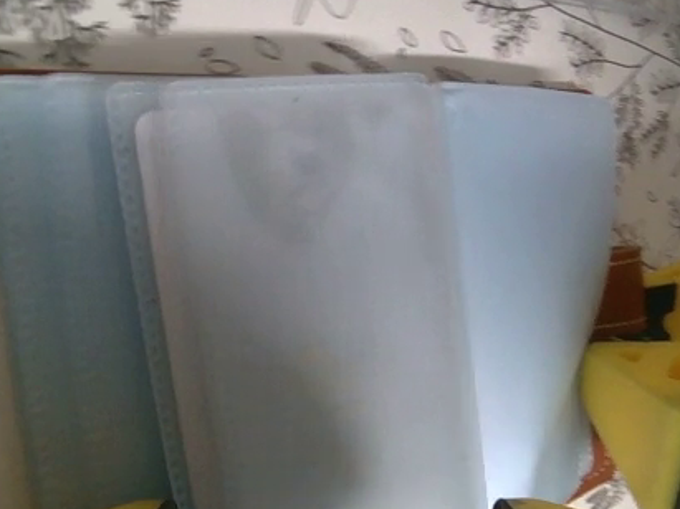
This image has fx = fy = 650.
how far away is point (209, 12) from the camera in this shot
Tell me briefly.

4.4 inches, roughly.

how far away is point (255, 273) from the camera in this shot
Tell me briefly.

3.8 inches, roughly.

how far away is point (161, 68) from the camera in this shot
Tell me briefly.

4.2 inches, roughly.

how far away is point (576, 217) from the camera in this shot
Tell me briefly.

5.8 inches, roughly.

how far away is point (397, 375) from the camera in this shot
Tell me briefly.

4.4 inches, roughly.

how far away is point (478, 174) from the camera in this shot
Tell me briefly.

5.1 inches, roughly.

